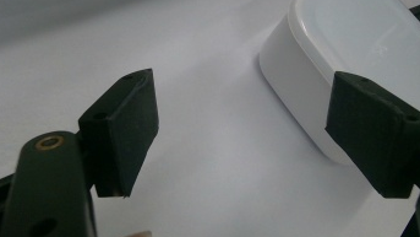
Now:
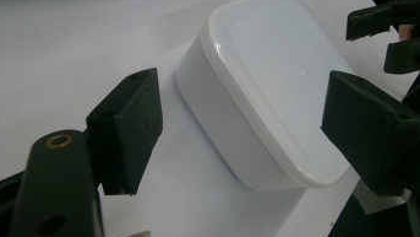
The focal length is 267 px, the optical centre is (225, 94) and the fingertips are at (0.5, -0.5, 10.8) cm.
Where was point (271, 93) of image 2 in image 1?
[358, 69]
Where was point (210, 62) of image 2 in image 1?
[297, 41]
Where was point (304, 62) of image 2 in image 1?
[387, 38]
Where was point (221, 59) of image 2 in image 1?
[308, 38]
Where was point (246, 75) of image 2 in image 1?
[333, 52]
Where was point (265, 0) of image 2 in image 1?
out of view
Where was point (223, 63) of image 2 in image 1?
[310, 41]
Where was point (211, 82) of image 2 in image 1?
[297, 62]
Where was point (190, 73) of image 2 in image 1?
[274, 54]
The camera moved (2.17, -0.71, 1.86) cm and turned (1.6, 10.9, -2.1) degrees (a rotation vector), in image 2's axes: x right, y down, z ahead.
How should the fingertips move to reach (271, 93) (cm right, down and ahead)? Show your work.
Match in image 1: (358, 69)
Lens distortion: small
With the camera's turn undone = (358, 69) rotated by (-1.6, -10.9, 2.1) degrees = (300, 82)
Parallax in x = 300 − 271 = 29 px
Pixels from centre = 300 − 225 = 75 px
Depth = (focal length × move right − pixels from centre × move ahead) ÷ parallax = (267 × 2.17 − 75 × 1.86) ÷ 29 = (579.39 − 139.5) ÷ 29 = 439.89 ÷ 29 = 15.2 cm
Right of the camera = (x − centre x) × depth ÷ focal length = (271 − 225) × 15.2 ÷ 267 = 2.6 cm
Down from the camera = (y − centre y) × depth ÷ focal length = (93 − 94) × 15.2 ÷ 267 = -0.1 cm
From the fingertips = (right, down, depth) − fingertips = (2.6, -0.1, 15.2) − (0.5, -0.5, 10.8) = (2.1, 0.4, 4.4) cm
If I closed now, would that point be between the fingertips? no
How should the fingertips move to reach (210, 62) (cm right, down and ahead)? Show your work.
Match in image 1: (297, 41)
Lens distortion: small
With the camera's turn undone = (297, 41) rotated by (-1.6, -10.9, 2.1) degrees = (246, 52)
Parallax in x = 246 − 210 = 36 px
Pixels from centre = 246 − 225 = 21 px
Depth = (focal length × move right − pixels from centre × move ahead) ÷ parallax = (267 × 2.17 − 21 × 1.86) ÷ 36 = (579.39 − 39.06) ÷ 36 = 540.33 ÷ 36 = 15.0 cm
Right of the camera = (x − centre x) × depth ÷ focal length = (210 − 225) × 15.0 ÷ 267 = -0.8 cm
Down from the camera = (y − centre y) × depth ÷ focal length = (62 − 94) × 15.0 ÷ 267 = -1.8 cm
From the fingertips = (right, down, depth) − fingertips = (-0.8, -1.8, 15.0) − (0.5, -0.5, 10.8) = (-1.3, -1.3, 4.2) cm
If I closed now, would that point be between the fingertips? no
